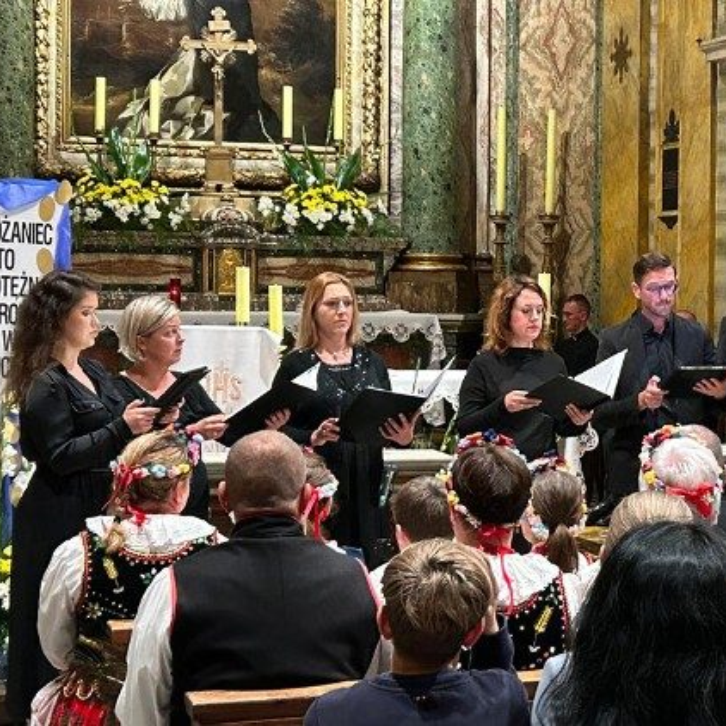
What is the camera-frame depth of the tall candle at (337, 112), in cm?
1288.3
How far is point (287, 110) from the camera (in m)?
12.859
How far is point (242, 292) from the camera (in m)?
8.707
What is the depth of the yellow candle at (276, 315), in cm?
812.5
